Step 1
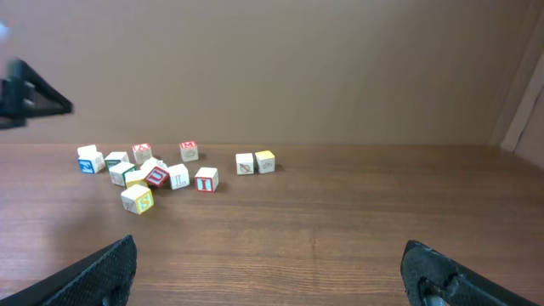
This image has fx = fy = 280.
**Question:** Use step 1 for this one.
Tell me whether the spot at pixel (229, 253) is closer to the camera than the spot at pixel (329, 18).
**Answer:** yes

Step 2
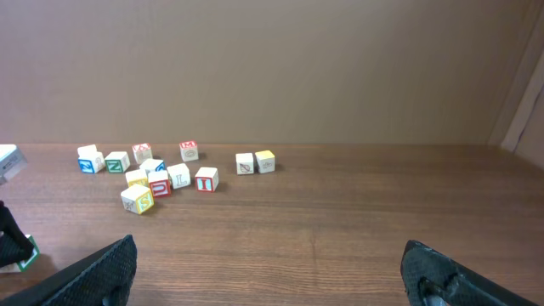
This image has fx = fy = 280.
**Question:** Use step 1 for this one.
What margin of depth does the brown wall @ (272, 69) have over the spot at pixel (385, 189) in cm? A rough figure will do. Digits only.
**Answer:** 10

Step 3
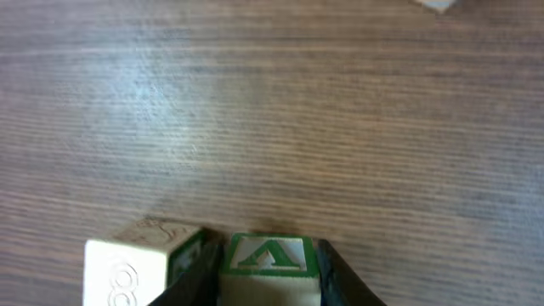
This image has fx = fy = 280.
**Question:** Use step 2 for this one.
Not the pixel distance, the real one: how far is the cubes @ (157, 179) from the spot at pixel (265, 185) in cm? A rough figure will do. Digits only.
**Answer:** 18

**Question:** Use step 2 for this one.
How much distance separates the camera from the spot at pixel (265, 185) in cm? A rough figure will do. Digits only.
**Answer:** 48

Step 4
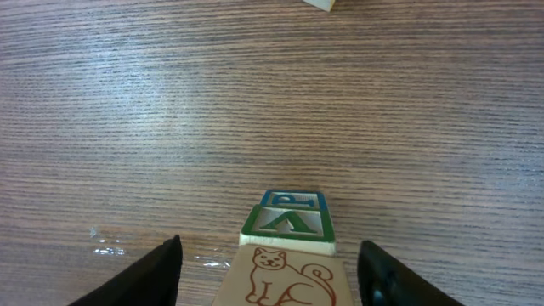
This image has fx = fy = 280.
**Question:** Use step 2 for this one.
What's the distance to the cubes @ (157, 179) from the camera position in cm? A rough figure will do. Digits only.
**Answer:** 43

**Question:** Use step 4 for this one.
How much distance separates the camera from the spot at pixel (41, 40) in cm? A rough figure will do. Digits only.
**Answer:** 15

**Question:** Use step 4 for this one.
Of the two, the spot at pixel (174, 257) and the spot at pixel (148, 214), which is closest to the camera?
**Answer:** spot at pixel (174, 257)

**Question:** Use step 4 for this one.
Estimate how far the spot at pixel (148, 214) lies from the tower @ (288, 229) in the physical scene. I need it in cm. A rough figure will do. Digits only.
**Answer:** 10

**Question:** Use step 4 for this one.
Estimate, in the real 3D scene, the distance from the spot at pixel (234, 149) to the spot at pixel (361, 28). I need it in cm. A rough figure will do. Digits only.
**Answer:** 8

